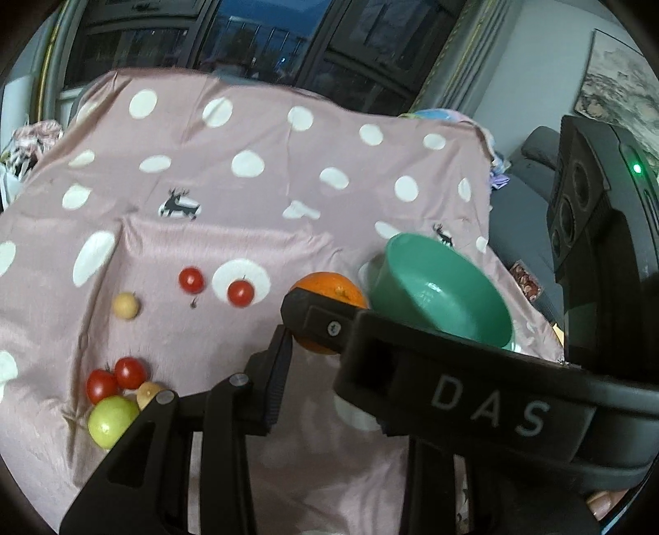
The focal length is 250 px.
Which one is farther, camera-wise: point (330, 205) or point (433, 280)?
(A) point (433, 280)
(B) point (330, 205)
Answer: B
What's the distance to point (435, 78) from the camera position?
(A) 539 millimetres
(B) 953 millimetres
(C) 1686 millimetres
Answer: B
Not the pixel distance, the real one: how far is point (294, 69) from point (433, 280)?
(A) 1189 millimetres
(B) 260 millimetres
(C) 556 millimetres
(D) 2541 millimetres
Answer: A
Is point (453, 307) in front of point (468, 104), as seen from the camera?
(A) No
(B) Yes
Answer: B
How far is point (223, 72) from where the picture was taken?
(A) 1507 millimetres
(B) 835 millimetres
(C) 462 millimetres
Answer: B
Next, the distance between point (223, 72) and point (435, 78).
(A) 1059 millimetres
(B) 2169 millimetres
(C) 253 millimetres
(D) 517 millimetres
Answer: A
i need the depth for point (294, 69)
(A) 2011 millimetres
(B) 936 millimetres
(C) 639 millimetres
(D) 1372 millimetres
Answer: B
